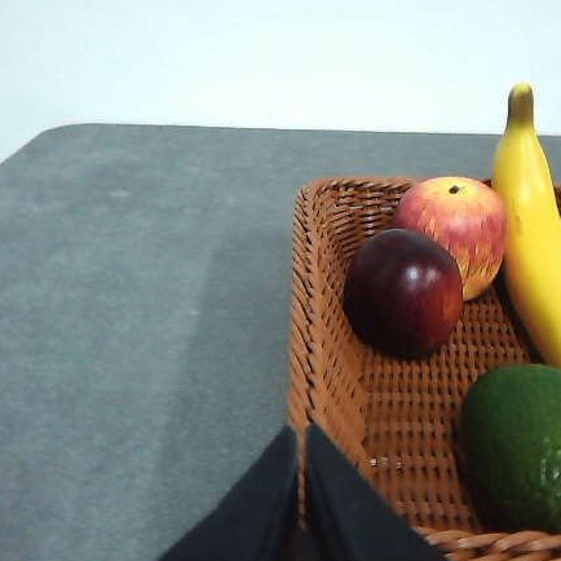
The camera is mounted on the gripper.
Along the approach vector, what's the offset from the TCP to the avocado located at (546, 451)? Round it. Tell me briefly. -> Roughly 7 centimetres ahead of the tips.
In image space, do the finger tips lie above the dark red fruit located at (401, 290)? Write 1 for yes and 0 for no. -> 0.
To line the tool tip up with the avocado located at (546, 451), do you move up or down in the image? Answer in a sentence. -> Move down in the image.
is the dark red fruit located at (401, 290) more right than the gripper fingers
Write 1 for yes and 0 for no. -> 1
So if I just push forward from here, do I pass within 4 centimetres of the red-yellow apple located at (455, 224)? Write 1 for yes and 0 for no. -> 0
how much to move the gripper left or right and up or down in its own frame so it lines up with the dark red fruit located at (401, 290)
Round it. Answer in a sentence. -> It's 5 centimetres right and 3 centimetres down.
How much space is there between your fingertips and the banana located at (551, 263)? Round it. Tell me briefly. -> Approximately 26 centimetres.
